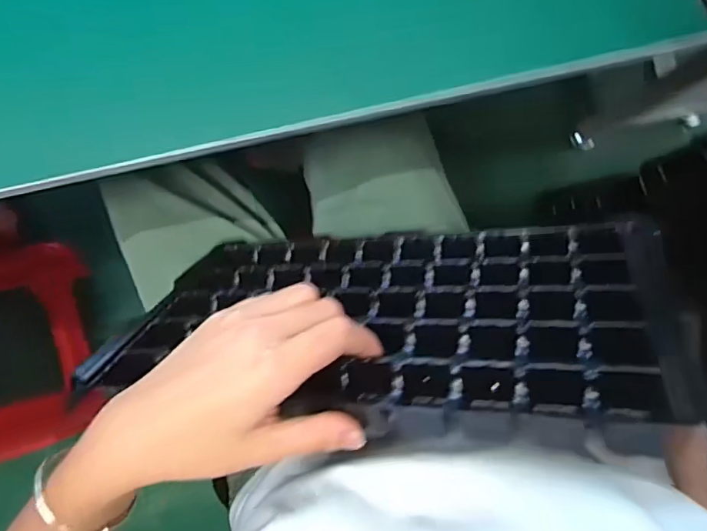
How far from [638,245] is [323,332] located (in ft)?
0.712

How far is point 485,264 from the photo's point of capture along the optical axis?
37.8 cm

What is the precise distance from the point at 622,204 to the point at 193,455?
625mm

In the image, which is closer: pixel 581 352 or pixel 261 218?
pixel 581 352

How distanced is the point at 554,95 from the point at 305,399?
1.054 meters

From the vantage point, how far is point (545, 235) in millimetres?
410

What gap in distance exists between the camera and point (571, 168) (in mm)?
1192

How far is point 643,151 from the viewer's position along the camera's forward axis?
1087 millimetres

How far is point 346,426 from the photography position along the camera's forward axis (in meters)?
0.278

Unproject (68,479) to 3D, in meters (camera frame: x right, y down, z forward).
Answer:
(-0.156, 0.118, 0.282)

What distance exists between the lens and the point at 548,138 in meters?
1.186

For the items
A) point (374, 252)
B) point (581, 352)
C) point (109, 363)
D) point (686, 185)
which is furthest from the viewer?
point (686, 185)

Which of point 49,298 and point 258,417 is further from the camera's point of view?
point 49,298

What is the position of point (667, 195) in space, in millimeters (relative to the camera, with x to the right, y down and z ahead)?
(359, -79, 618)

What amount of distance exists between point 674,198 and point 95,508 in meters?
0.634

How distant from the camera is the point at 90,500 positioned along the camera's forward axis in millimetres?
271

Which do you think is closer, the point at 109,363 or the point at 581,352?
the point at 581,352

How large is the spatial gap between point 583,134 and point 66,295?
1097mm

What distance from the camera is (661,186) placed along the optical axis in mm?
621

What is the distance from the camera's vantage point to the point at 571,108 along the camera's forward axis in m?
1.136

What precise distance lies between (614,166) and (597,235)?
34.43 inches

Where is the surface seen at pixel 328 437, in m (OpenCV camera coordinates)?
(-0.013, 0.090, 0.274)

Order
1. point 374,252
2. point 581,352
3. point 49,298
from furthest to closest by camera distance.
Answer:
point 49,298 → point 374,252 → point 581,352
